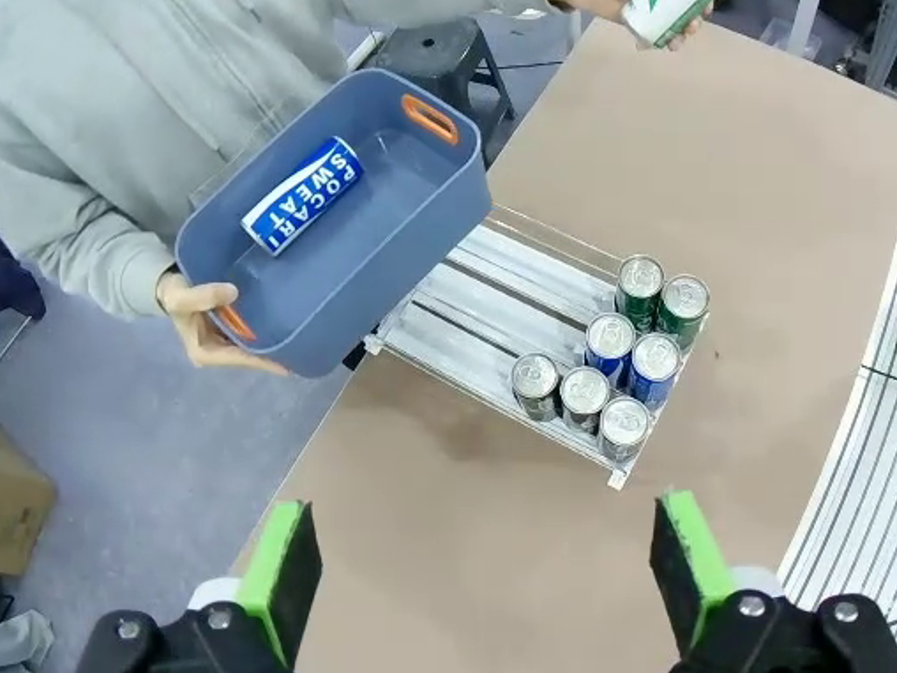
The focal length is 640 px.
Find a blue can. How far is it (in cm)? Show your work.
Position in the image: (329, 173)
Edge pixels: (254, 241), (352, 151)
Size in the image = sqrt((352 - 254)^2 + (241 - 151)^2) = 133 px
Physical size: about 15.2 cm
Distance = focal length * physical size / size in the image = 640 * 15.2 / 133 = 73.1 cm
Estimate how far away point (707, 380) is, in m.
0.76
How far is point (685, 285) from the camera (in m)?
0.67
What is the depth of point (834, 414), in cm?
71.9
